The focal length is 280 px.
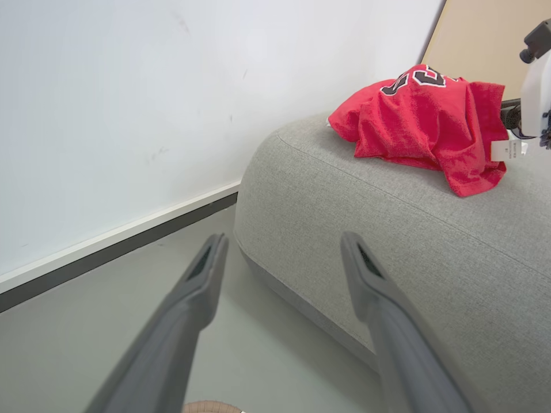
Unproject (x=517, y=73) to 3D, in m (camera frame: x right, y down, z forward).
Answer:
(1.046, -0.579, 1.186)

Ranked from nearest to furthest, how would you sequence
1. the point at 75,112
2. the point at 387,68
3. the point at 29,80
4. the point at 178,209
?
the point at 29,80 < the point at 75,112 < the point at 178,209 < the point at 387,68

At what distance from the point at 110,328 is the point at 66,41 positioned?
0.437 meters

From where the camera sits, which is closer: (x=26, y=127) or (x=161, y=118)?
(x=26, y=127)

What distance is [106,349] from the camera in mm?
436

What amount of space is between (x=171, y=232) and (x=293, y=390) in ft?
1.425

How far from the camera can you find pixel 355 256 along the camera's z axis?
92 millimetres

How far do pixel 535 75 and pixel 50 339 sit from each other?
747 millimetres

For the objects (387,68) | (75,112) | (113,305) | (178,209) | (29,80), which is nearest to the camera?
(29,80)

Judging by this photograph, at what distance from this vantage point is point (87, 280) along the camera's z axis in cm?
52.9

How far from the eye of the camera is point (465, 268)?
0.306 m

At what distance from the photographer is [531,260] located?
288 millimetres

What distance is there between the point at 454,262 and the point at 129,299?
531 mm

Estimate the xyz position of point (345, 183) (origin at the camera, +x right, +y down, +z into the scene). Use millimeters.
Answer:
(94, -31, 377)

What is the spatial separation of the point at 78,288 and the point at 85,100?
0.336 m

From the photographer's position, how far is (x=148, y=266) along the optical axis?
23.13 inches

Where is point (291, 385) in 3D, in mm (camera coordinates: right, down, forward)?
(26, 296, 448)

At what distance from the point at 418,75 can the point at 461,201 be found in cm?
16.6

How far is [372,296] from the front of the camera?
7.8 centimetres

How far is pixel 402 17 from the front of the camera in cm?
107.9

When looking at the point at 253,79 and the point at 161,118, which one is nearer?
the point at 161,118

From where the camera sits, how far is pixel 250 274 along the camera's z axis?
24.49 inches

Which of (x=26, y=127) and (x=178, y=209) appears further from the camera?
(x=178, y=209)
